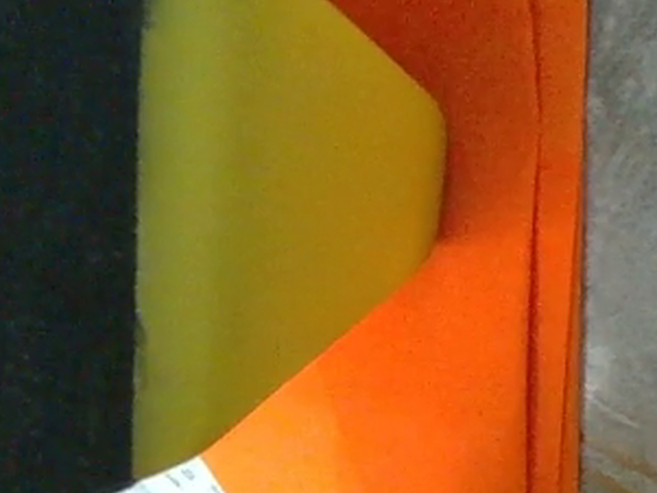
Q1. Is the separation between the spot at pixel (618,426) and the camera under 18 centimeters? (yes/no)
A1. yes

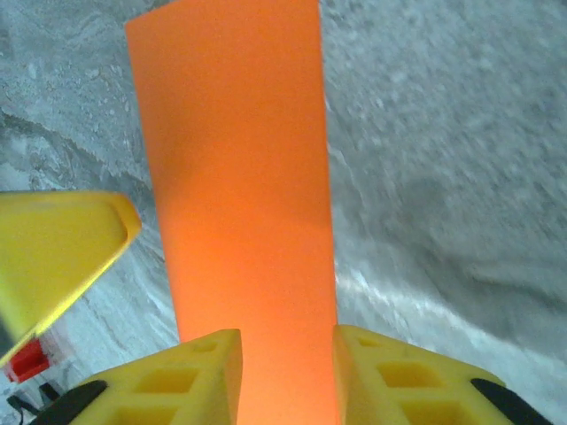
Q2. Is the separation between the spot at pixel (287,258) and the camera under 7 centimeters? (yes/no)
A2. no

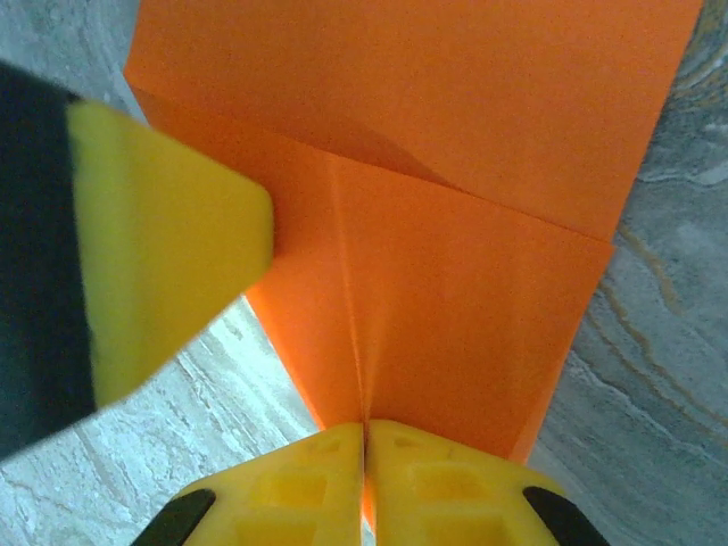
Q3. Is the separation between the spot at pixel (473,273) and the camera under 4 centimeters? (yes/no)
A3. no

